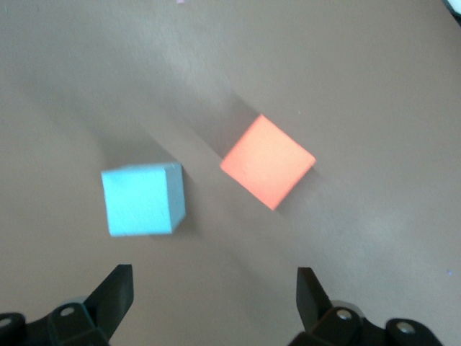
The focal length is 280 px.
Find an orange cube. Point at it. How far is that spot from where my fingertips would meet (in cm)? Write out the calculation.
Where the fingertips would meet: pixel (215, 281), depth ≈ 16.4 cm
Orange cube: pixel (266, 161), depth ≈ 24.5 cm
Forward = object depth − fingertip depth = 24.5 − 16.4 = 8.1 cm
Right of the fingertips ≈ 4.0 cm
Down from the fingertips ≈ -7.5 cm
Total distance = √(forward² + right² + down²) = √(8.1² + 4.0² + (-7.5)²) = 11.7 cm
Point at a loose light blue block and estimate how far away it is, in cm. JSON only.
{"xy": [142, 200], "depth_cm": 25.3}
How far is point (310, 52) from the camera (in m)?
0.286
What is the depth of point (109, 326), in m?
0.123
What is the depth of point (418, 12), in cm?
27.7
